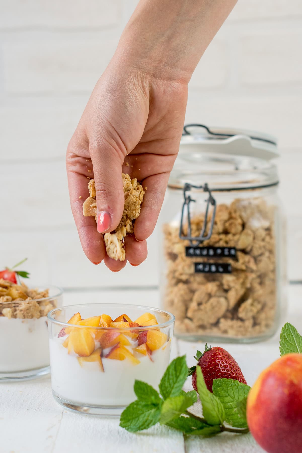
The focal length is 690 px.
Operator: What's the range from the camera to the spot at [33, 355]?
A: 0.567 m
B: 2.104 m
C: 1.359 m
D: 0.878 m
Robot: A: 0.567 m
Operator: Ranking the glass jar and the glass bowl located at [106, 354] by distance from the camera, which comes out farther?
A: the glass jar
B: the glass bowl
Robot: A: the glass jar
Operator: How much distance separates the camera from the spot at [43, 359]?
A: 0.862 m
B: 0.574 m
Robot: B: 0.574 m
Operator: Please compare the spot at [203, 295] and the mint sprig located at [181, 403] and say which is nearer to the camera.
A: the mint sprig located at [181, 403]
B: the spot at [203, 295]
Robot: A: the mint sprig located at [181, 403]
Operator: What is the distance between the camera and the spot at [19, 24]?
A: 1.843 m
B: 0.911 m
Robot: B: 0.911 m
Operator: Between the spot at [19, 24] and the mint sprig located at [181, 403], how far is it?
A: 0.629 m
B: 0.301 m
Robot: A: 0.629 m
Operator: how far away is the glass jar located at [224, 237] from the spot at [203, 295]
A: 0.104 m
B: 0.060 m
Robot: B: 0.060 m
